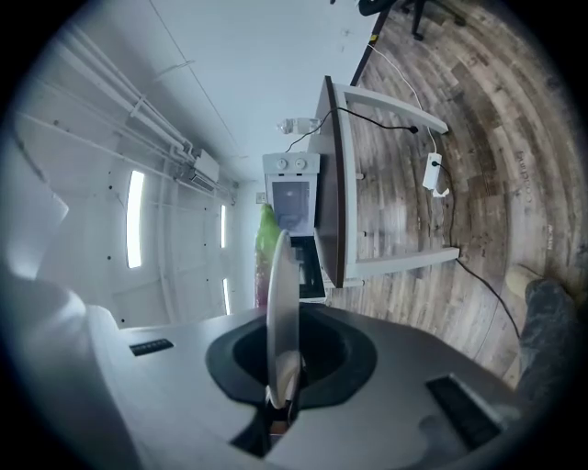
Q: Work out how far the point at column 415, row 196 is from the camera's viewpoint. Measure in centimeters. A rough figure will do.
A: Roughly 81 centimeters from the viewpoint.
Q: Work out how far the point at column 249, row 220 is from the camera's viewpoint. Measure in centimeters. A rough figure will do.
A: Roughly 487 centimeters from the viewpoint.
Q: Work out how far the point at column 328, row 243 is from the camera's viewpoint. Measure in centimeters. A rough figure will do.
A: Roughly 52 centimeters from the viewpoint.
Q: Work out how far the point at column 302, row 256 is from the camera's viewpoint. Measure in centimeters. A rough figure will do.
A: Roughly 66 centimeters from the viewpoint.
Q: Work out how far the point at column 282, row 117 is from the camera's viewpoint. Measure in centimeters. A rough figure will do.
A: Roughly 195 centimeters from the viewpoint.
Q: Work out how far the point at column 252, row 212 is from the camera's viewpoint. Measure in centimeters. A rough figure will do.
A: Roughly 488 centimeters from the viewpoint.
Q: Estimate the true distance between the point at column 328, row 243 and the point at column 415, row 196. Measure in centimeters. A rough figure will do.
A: Close to 86 centimeters.
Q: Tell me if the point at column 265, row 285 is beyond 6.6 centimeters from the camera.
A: Yep
